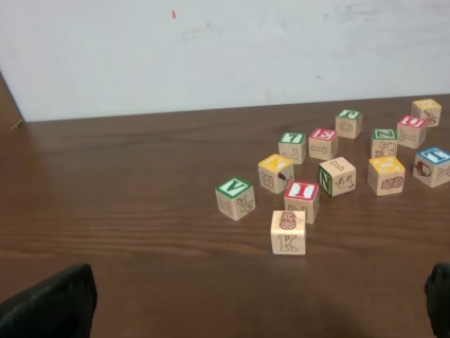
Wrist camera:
<question>What is the depth gap between the gripper fingertips and the block at [287, 219], along the approach direction only? Answer in a sentence.</question>
<answer>That'd be 18.8 cm.</answer>
<question>Would you say the block at [287, 219] is left or right of the gripper? Answer in a sentence.</question>
<answer>The answer is right.</answer>
